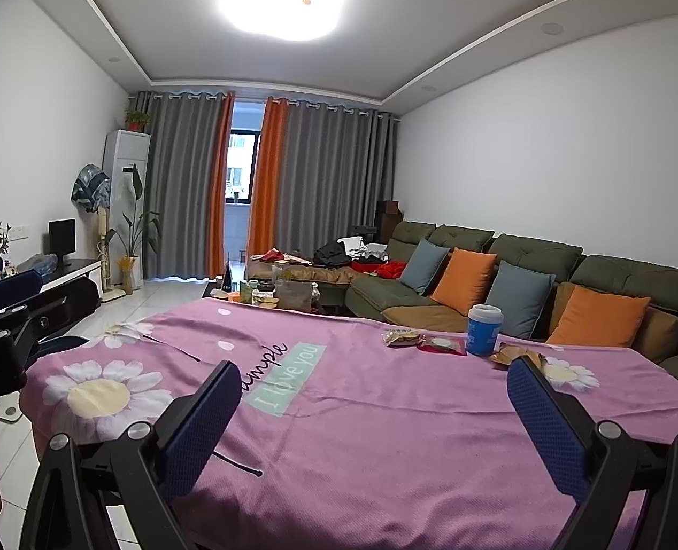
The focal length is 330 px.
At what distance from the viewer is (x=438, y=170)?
309.2cm

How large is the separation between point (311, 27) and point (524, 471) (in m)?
2.823

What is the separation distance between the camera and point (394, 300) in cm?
203.9

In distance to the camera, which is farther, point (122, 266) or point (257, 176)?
point (257, 176)

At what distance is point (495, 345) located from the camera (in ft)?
1.690

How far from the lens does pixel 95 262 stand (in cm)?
241.2

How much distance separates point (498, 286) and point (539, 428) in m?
1.772

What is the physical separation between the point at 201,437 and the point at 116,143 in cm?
379.8

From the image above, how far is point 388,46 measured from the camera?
90.98 inches

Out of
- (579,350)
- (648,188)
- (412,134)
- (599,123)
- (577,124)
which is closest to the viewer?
(579,350)

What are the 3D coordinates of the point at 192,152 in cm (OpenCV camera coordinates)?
(-177.4, -144.0, 345.3)

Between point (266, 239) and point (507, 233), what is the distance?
272.2 cm

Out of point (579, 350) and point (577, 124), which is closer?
point (579, 350)

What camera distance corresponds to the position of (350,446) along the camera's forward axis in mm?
270

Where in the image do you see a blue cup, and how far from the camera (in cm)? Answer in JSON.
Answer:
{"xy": [483, 329], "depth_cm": 48.1}

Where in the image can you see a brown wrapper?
(516, 351)

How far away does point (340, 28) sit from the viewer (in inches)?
81.34

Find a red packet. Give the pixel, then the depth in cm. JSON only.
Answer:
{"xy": [444, 344], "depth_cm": 51.9}

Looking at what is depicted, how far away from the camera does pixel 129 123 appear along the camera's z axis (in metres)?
2.902

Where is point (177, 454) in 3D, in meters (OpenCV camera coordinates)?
(-0.043, 0.046, 0.068)
